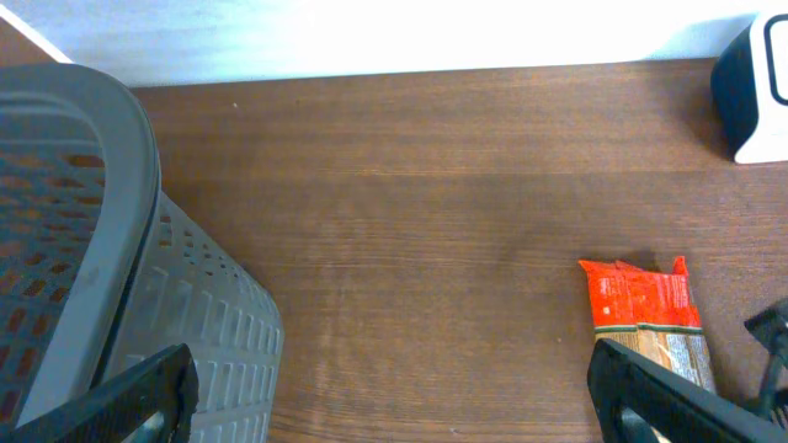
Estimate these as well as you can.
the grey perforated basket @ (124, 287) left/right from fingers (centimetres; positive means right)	-9.5
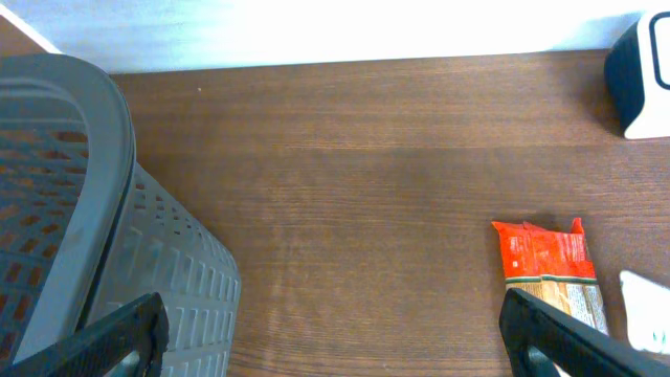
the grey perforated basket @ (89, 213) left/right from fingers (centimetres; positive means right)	-10.3
